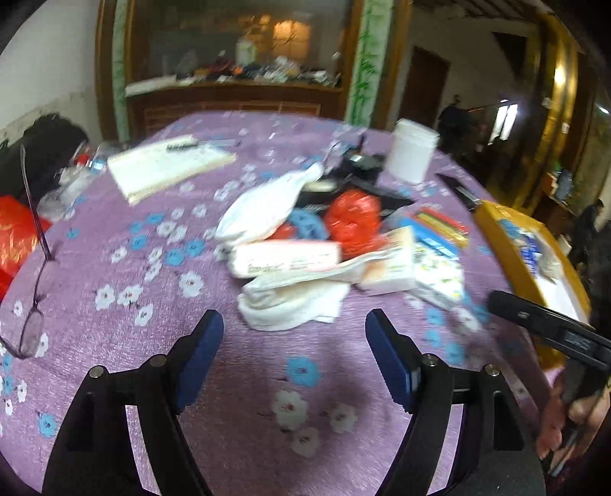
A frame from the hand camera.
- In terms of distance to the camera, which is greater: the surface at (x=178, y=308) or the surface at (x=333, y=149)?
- I think the surface at (x=333, y=149).
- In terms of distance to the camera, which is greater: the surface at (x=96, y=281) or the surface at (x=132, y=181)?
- I think the surface at (x=132, y=181).
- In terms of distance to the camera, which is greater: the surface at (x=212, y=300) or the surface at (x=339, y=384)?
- I think the surface at (x=212, y=300).
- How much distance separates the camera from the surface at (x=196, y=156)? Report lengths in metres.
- Approximately 0.355 m.
